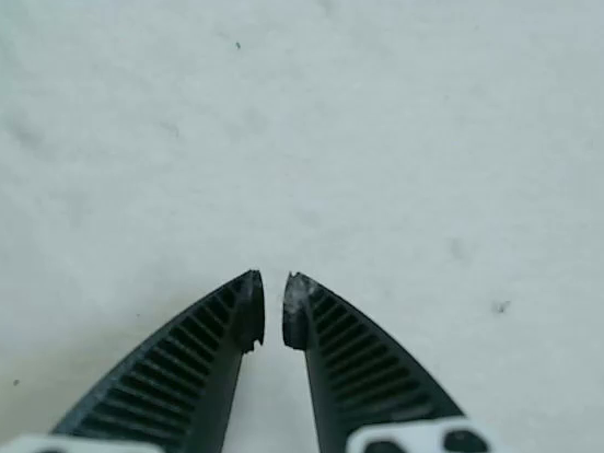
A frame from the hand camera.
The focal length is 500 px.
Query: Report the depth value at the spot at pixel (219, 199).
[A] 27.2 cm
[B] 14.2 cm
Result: B
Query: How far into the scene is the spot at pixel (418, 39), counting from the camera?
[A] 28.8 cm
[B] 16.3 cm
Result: B
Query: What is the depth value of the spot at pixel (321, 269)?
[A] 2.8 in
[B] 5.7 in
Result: B
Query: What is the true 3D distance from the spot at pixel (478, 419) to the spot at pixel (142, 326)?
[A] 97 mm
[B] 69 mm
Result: A
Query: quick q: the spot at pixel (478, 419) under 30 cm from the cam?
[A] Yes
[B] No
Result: A
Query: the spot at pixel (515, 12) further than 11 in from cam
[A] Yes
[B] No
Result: B
